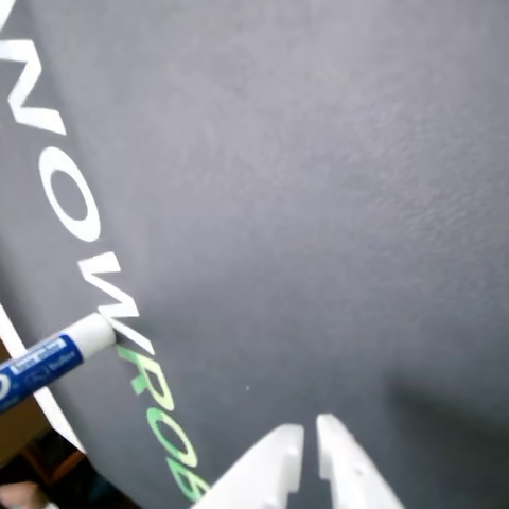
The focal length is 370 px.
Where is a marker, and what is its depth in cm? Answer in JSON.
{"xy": [31, 373], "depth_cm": 15.4}
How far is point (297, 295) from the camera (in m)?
0.097
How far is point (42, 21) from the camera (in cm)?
11.0
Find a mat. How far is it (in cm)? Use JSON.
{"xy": [382, 190], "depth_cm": 7.2}
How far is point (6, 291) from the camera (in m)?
0.262
